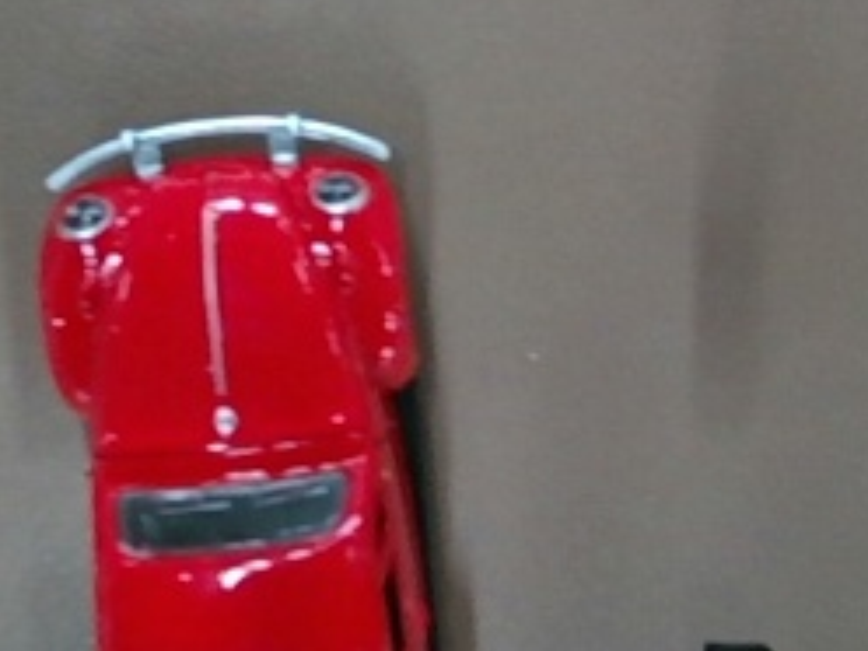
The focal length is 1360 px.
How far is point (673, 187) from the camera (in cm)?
18.3
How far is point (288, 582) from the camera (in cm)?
15.7
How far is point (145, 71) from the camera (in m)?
0.18
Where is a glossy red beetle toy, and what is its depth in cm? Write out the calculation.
Position in the image: (225, 281)
Edges: (95, 557), (419, 519)
Apparent size = √((419 − 95)² + (557 − 519)²) = 326 px
True size ≈ 4.0 cm
Distance from the camera = focal length × true size ÷ apparent size = 1360 × 4.0 ÷ 326 = 16.7 cm
